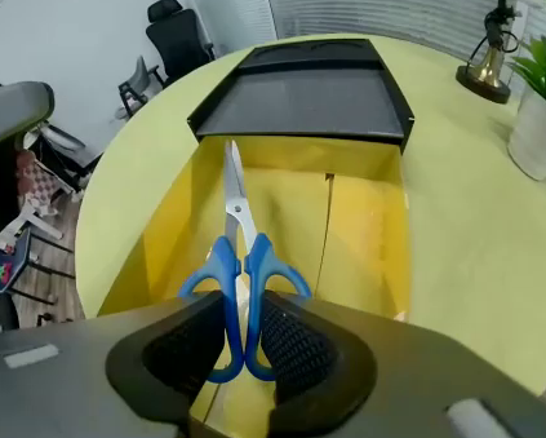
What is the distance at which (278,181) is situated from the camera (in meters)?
0.206

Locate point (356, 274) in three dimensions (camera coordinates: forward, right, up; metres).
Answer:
(0.154, 0.067, -0.045)

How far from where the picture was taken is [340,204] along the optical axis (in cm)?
18.3

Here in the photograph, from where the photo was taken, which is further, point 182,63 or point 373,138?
point 182,63

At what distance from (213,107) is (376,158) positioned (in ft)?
0.595

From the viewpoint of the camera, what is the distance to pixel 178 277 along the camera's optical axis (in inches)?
6.77

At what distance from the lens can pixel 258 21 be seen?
2.695 feet

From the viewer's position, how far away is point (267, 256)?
0.112m

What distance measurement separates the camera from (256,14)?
31.07 inches

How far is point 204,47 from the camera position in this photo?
126.9 cm

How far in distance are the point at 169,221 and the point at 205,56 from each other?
2030 millimetres

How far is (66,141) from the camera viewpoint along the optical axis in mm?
1142

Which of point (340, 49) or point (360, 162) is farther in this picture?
point (340, 49)

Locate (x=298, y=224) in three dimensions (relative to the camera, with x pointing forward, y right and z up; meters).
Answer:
(0.182, 0.024, -0.005)

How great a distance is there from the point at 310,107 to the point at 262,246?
14.4 cm

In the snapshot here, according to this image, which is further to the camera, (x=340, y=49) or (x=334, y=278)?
(x=340, y=49)

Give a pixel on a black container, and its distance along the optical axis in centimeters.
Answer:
[302, 97], 18.4 centimeters

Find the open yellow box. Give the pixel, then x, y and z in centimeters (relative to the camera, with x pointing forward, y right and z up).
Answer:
(360,213), at (17.5, 8.0, 0.3)

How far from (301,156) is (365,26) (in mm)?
789

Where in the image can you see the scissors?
(242, 270)
